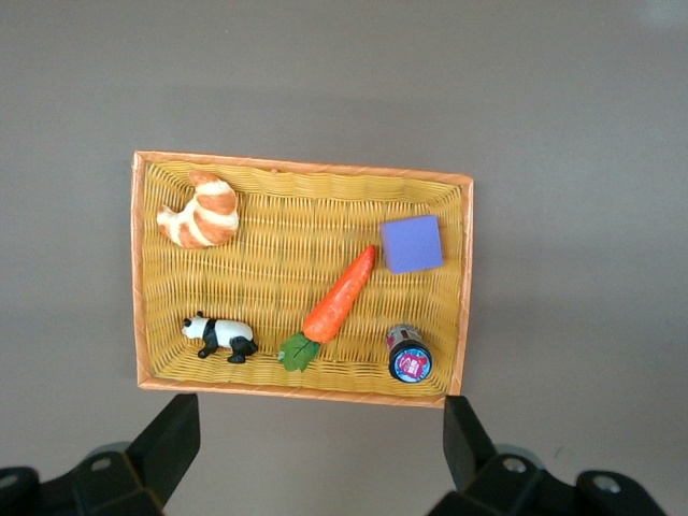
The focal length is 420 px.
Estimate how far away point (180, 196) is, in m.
0.527
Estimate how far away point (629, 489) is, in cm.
9.3
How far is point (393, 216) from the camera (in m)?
0.543
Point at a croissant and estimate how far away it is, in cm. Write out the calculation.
Pixel: (209, 220)
Edges: (178, 244), (227, 184)
Size in pixels = √((227 − 178)² + (244 − 184)²) = 77 px
Real size ≈ 9.6 cm
Distance = focal length × real size ÷ size in pixels = 420 × 9.6 ÷ 77 = 52.4 cm
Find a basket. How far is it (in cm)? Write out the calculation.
Pixel: (309, 215)
Edges: (133, 268), (468, 290)
Size in pixels = √((468 − 133)² + (290 − 268)²) = 336 px
Real size ≈ 39.7 cm
Distance = focal length × real size ÷ size in pixels = 420 × 39.7 ÷ 336 = 49.6 cm
